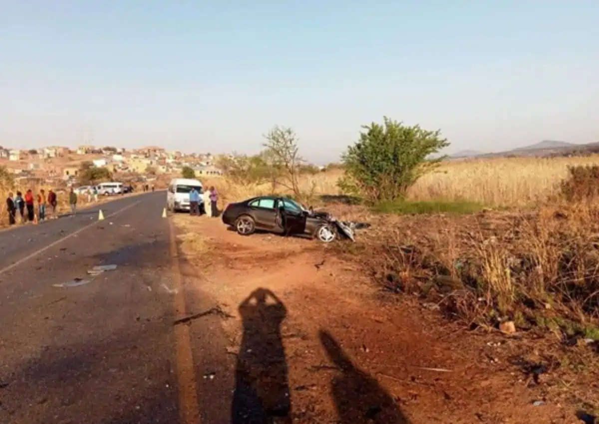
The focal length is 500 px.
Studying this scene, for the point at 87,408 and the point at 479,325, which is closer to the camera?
the point at 87,408

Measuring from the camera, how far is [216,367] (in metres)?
5.30

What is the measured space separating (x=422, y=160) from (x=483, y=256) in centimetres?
1560

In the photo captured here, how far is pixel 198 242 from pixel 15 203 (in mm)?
16597

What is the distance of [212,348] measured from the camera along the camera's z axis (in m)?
5.94

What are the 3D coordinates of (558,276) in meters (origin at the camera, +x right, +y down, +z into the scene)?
(4.00, 1.00, 7.66)

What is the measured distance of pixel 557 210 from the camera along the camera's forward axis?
610 inches

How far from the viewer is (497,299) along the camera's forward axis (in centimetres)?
703

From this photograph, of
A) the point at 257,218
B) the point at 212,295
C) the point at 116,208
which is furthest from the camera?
the point at 116,208

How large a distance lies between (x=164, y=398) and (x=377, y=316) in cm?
361

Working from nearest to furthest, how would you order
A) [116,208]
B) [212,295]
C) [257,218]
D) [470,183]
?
[212,295]
[257,218]
[470,183]
[116,208]

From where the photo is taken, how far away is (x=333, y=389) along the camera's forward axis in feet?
15.6

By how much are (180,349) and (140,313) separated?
1.99m

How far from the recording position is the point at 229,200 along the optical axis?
40.0 meters

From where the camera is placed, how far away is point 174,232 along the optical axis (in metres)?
19.2

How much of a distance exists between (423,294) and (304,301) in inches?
78.1

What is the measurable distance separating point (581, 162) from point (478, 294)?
22822 millimetres

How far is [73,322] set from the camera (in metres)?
7.16

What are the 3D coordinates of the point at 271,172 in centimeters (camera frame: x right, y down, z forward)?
(-218, -307, 3828)

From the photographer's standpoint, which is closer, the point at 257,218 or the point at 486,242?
the point at 486,242

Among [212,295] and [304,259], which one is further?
[304,259]

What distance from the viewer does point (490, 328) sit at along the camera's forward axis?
6.20 meters

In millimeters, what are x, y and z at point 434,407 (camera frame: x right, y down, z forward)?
(1192, 1725, 4375)
